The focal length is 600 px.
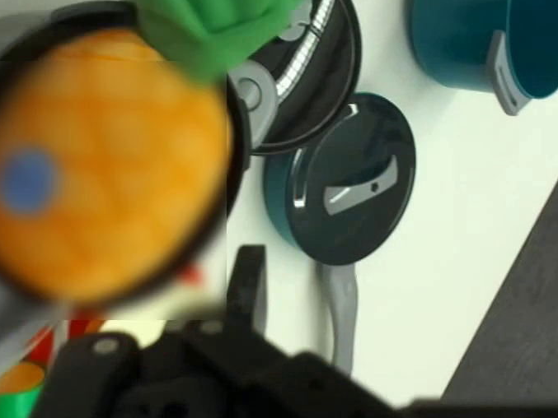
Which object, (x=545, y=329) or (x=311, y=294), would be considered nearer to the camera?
(x=311, y=294)

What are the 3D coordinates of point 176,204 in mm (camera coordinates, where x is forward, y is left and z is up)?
(208, 34, 2)

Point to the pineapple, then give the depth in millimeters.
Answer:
(102, 163), 194 millimeters

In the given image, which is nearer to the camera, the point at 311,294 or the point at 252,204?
the point at 252,204

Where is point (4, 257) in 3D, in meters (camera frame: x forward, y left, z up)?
(0.202, 0.089, -0.016)

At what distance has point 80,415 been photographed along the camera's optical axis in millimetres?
94

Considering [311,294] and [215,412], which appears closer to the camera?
[215,412]

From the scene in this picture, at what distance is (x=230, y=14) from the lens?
0.20 meters

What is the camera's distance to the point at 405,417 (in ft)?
0.28

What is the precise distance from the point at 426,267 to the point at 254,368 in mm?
416

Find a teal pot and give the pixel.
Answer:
(501, 14)

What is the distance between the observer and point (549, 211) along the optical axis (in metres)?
0.84

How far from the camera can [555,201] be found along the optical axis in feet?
2.75

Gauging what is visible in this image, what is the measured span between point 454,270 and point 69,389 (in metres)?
0.46

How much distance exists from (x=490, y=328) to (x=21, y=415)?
2.256 feet

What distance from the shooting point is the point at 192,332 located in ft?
0.38

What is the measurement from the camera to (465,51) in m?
0.38

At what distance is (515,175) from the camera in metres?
0.55

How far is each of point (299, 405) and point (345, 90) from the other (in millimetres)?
278
